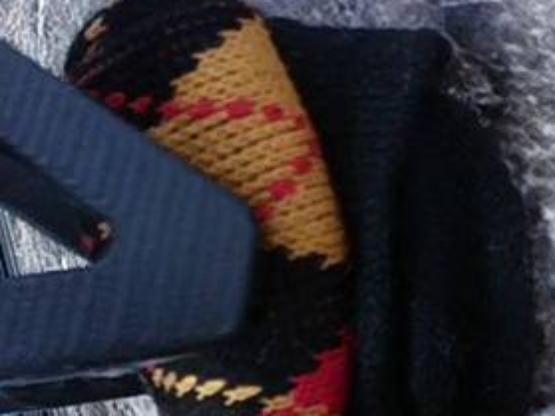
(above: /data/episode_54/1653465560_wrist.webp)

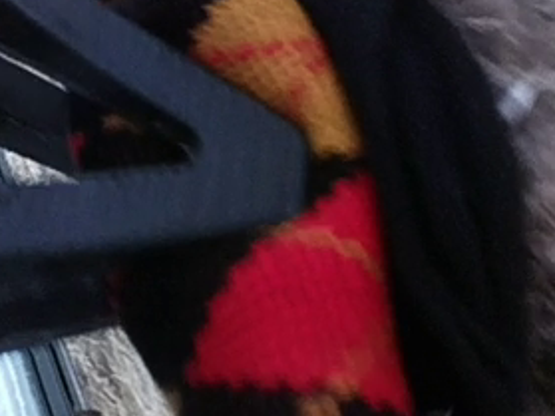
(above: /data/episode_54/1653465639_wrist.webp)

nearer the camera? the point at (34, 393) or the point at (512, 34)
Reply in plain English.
Pretty sure it's the point at (512, 34).
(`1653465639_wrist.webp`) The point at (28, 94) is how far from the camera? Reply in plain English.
The point at (28, 94) sits about 0.103 meters away.
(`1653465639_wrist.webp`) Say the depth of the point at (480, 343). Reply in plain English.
About 0.083 meters from the camera.
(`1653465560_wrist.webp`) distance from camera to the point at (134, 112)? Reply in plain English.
Estimated at 0.074 meters.
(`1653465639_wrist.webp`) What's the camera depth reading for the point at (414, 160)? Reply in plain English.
The camera is 0.087 meters from the point at (414, 160).
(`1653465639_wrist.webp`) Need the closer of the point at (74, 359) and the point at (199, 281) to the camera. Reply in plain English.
The point at (199, 281) is closer to the camera.
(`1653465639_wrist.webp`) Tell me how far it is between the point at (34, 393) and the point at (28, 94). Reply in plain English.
Around 0.200 meters, point to point.
